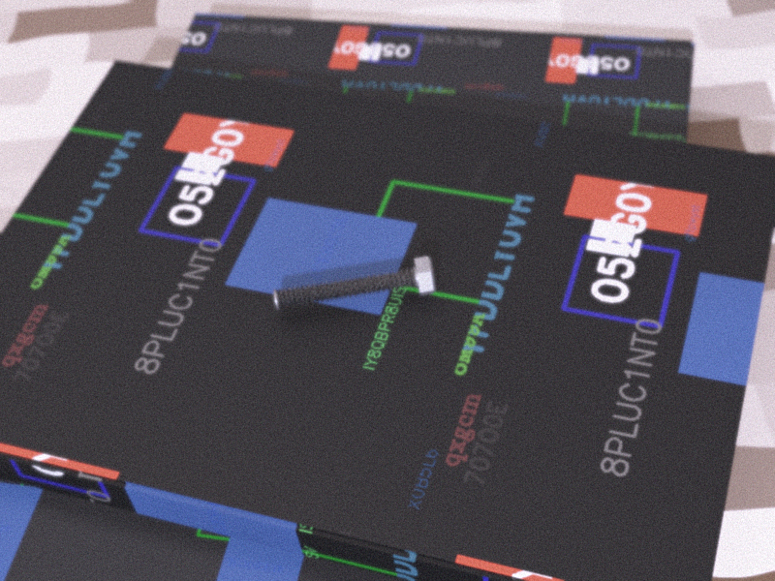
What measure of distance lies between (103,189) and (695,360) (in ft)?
0.495

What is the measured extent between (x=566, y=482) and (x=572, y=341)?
3.5 cm

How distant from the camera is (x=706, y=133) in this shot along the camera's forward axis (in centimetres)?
34.2

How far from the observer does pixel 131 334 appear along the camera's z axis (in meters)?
0.288

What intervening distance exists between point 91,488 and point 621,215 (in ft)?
0.441

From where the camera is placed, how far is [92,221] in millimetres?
312

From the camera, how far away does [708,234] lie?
290 mm

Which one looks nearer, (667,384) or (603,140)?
(667,384)

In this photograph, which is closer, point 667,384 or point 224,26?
point 667,384

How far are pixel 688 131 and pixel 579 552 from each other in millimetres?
144

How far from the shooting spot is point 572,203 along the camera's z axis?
300 mm

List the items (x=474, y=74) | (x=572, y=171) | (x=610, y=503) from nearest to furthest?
(x=610, y=503)
(x=572, y=171)
(x=474, y=74)

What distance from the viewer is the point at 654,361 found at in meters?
0.269

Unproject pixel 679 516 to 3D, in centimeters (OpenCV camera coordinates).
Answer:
(5.7, 4.4, 24.6)

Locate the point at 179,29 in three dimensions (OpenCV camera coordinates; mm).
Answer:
(-64, -81, 393)

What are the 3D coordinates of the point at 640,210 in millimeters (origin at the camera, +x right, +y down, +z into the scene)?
(59, -19, 296)

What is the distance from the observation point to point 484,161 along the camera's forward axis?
312 mm

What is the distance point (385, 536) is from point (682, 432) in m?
0.064

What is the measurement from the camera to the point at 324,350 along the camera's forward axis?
28.0 centimetres

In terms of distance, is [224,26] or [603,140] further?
[224,26]

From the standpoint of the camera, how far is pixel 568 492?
25.1cm

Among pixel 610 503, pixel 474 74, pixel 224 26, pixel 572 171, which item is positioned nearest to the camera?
pixel 610 503

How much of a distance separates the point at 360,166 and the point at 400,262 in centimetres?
3.4
